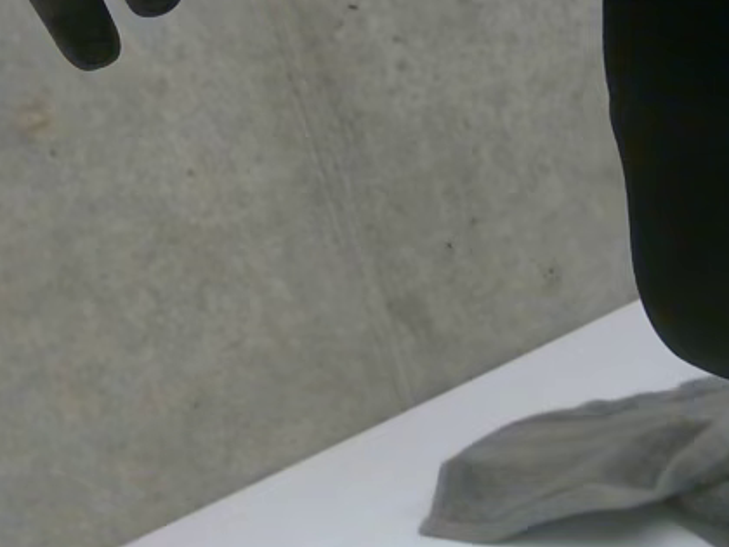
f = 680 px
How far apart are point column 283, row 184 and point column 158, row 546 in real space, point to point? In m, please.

0.361 m

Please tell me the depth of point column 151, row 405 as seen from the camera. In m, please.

0.666 m

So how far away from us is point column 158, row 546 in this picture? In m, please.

0.650 m

